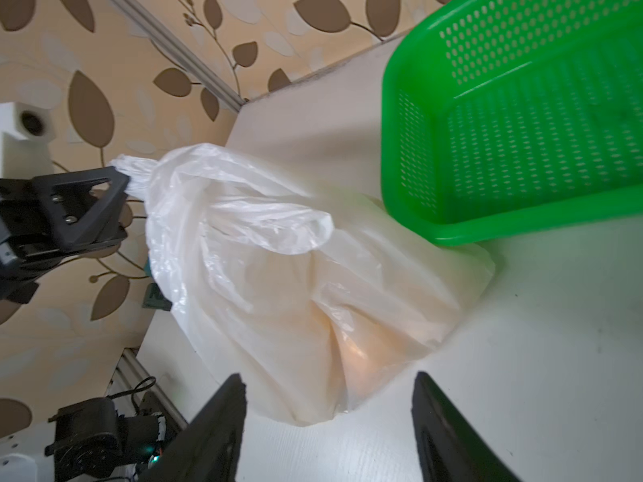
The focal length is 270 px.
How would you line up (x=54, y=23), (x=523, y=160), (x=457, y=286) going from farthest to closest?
(x=54, y=23)
(x=523, y=160)
(x=457, y=286)

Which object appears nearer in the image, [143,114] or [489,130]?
[489,130]

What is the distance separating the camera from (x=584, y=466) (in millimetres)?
191

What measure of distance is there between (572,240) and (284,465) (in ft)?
1.242

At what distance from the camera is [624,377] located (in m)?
0.193

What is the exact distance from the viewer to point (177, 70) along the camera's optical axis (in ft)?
2.524

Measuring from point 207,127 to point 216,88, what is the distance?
0.357 ft

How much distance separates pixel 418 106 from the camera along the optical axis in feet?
1.174

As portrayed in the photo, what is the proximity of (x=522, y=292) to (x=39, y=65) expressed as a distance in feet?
3.056

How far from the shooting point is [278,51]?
0.617 meters

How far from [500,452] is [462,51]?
39.4 cm

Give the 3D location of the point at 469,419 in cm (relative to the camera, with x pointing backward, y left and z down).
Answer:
(-23.9, -13.0, 14.6)

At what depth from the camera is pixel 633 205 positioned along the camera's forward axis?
17.2cm

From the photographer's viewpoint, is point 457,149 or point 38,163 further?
point 457,149

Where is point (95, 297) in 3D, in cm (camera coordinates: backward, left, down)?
(-67.2, 55.8, 12.9)

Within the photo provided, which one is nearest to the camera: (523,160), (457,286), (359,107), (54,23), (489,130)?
(457,286)

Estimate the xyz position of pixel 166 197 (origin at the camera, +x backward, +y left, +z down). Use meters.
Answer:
(-0.176, 0.101, -0.027)

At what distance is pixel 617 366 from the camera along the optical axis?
7.75 inches

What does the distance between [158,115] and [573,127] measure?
87.5 centimetres

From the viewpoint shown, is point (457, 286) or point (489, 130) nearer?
point (457, 286)

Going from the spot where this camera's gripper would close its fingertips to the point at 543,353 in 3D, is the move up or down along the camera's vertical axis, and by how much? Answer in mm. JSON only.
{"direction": "down", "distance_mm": 38}

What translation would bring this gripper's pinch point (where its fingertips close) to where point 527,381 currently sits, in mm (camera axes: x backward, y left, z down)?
(-128, -169, 60)

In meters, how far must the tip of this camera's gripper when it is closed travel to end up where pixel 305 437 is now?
0.286

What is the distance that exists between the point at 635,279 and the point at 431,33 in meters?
0.307

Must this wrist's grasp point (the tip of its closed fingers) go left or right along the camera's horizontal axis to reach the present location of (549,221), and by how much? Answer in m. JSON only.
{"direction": "right", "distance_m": 0.166}

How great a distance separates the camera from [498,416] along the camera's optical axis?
228 millimetres

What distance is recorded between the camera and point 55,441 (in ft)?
1.234
